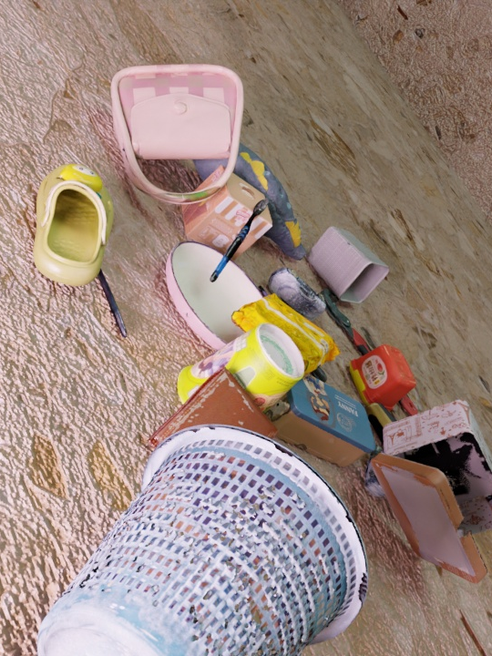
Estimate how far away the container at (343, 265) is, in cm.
151.2
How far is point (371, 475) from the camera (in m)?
1.183
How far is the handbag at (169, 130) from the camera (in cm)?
121.1
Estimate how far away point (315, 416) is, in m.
1.103
